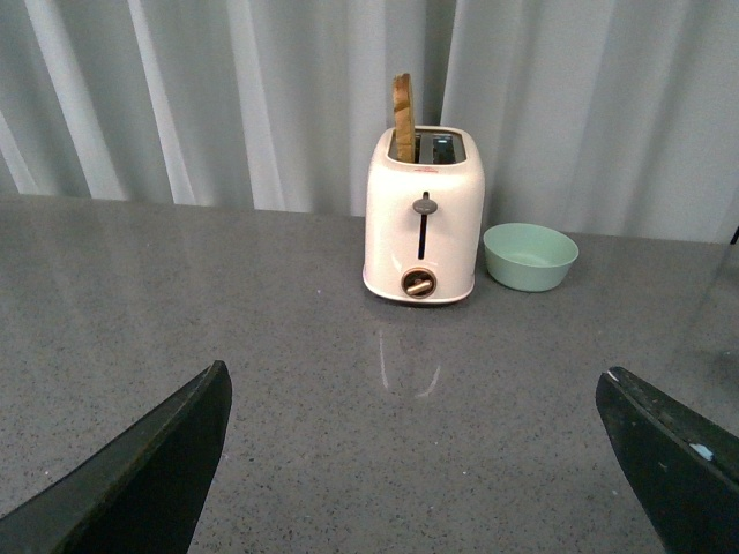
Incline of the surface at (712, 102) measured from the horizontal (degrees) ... 89°
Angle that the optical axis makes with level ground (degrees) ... 31°
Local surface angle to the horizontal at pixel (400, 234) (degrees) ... 90°
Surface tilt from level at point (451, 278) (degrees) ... 90°
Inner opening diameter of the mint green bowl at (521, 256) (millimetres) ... 123 mm
